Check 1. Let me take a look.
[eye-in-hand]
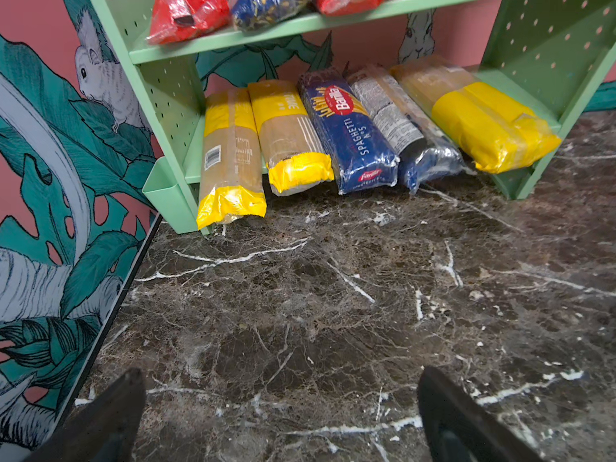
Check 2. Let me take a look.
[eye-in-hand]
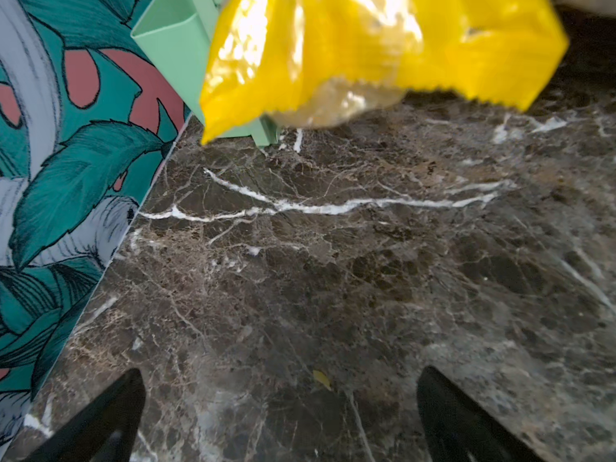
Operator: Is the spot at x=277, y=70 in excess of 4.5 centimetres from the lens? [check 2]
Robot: yes
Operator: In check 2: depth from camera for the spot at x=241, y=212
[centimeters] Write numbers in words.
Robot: twenty-two centimetres
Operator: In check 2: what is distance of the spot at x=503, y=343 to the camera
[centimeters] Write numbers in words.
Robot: sixteen centimetres
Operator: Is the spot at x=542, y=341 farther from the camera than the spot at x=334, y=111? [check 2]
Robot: yes
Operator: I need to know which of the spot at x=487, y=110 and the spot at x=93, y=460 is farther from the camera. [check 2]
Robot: the spot at x=487, y=110
